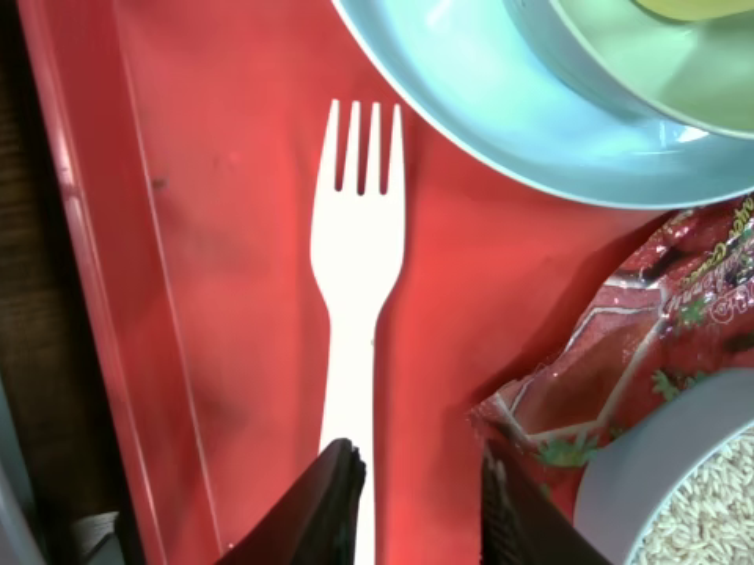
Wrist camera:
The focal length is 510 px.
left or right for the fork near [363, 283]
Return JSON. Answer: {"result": "left"}
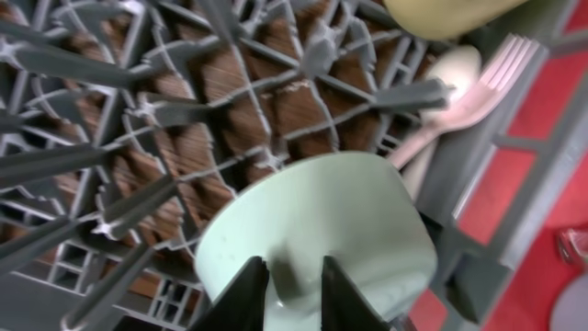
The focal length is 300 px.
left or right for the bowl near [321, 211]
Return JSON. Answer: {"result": "right"}
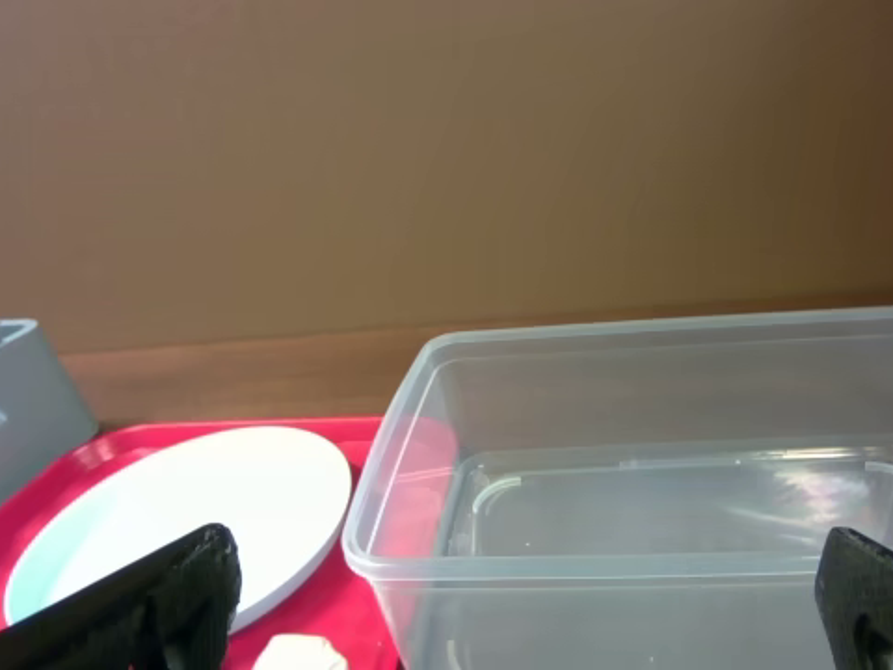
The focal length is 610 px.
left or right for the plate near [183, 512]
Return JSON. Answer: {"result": "left"}
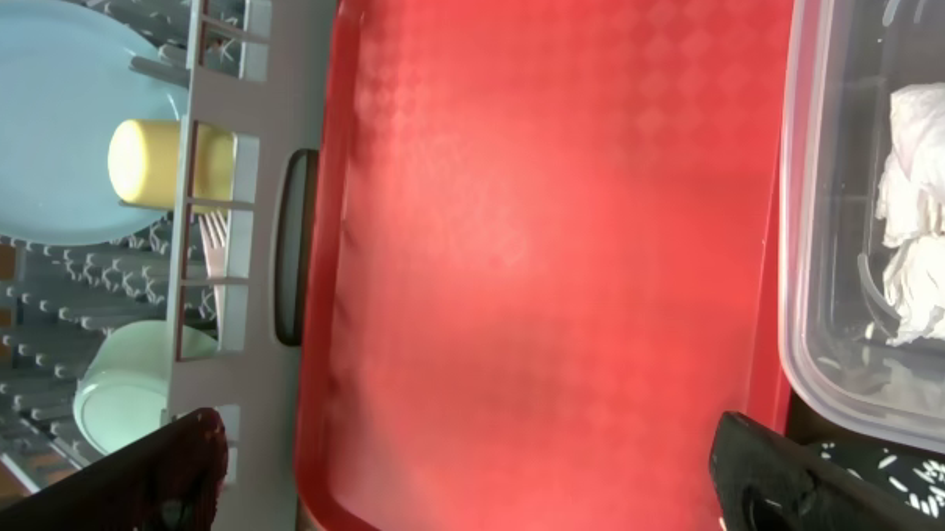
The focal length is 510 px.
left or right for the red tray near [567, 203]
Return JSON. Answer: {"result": "right"}
